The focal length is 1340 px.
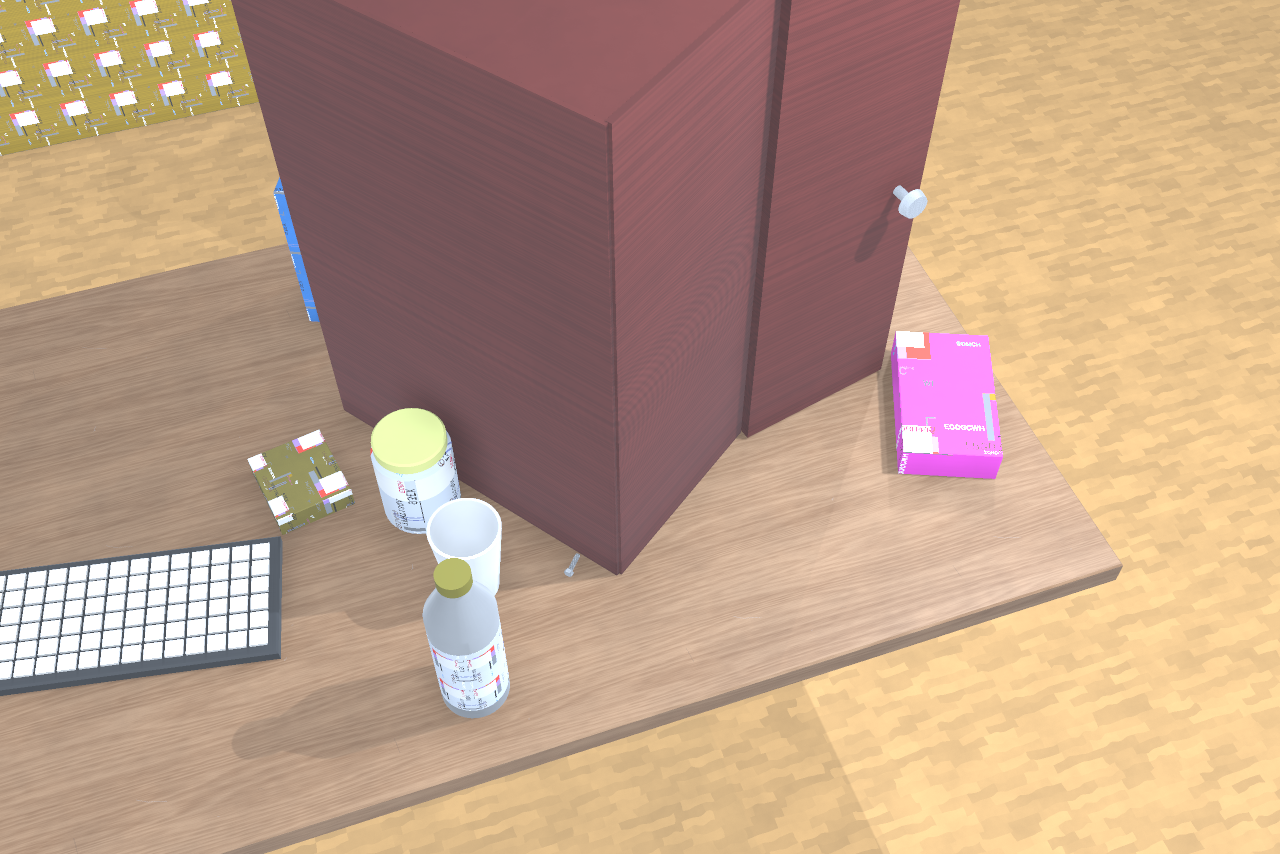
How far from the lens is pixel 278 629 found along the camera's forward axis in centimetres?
124.1

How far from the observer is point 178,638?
4.045 ft

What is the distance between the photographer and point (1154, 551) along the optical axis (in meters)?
2.096

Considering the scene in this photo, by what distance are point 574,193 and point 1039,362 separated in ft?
5.226

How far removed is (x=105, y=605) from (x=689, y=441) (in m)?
0.569

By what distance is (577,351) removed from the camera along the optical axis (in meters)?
1.065

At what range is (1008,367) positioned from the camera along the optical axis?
2.332m

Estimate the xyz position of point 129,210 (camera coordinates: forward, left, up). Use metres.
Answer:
(2.582, 0.983, 0.417)

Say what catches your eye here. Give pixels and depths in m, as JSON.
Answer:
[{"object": "box", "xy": [945, 405], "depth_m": 1.373}]

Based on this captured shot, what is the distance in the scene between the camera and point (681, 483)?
131.5cm

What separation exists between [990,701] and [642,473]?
0.952m

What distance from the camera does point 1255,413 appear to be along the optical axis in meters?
2.268

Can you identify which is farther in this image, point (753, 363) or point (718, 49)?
point (753, 363)

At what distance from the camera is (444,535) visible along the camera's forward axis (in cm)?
124.5

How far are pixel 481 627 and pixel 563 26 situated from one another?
1.567 feet

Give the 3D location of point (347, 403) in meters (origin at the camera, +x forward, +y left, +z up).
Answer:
(1.402, 0.306, 0.025)

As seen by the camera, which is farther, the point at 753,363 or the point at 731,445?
the point at 731,445

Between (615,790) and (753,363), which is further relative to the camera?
(615,790)
